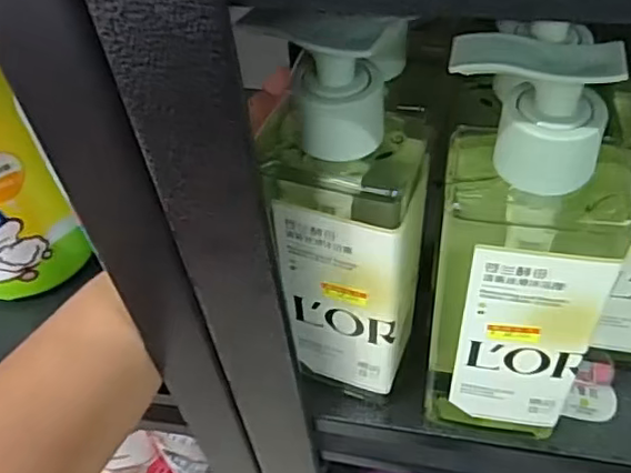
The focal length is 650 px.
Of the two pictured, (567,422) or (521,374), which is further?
(567,422)

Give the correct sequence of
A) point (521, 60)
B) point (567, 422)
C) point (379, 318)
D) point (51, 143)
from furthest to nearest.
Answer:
point (567, 422)
point (379, 318)
point (51, 143)
point (521, 60)

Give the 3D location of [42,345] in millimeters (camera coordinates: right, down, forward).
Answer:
(-131, 52, 319)

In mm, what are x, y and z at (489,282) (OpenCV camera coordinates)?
(69, 18, 255)

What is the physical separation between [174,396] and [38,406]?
0.256ft

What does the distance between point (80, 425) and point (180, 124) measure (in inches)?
6.94

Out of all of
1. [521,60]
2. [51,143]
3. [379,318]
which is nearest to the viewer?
[521,60]

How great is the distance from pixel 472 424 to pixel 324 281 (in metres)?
0.13

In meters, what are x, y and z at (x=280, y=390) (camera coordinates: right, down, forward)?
(-0.017, 0.077, 0.330)

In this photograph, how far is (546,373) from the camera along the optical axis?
0.29 metres

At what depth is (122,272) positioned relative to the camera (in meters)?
0.28

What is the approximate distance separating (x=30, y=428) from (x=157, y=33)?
20.6 centimetres

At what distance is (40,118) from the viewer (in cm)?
21.7

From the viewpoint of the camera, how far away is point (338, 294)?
29.4cm

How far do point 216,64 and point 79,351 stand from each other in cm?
18.9

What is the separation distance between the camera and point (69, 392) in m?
0.31

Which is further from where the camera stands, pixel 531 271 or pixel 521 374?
pixel 521 374

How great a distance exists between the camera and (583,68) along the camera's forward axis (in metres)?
0.20

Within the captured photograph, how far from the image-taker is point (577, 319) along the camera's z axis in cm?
25.7

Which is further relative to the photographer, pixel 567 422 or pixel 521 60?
pixel 567 422

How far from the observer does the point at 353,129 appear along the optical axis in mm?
239

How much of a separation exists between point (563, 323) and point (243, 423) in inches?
7.62

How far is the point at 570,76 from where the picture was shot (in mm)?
199
